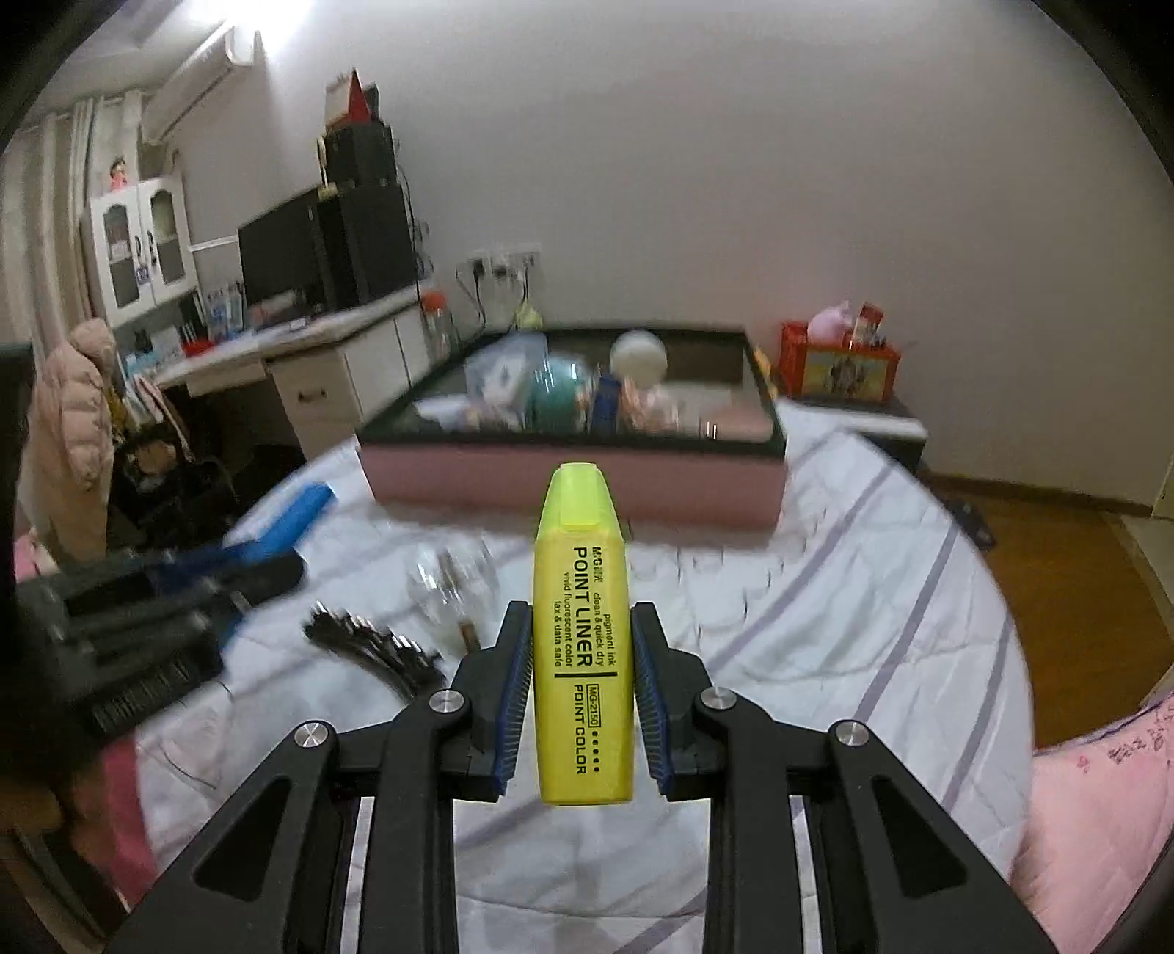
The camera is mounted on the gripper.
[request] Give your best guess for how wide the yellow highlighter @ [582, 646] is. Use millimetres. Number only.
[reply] 23
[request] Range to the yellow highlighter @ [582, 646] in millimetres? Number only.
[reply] 103
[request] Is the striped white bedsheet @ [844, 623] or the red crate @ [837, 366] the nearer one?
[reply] striped white bedsheet
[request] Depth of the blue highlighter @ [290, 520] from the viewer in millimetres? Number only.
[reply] 158
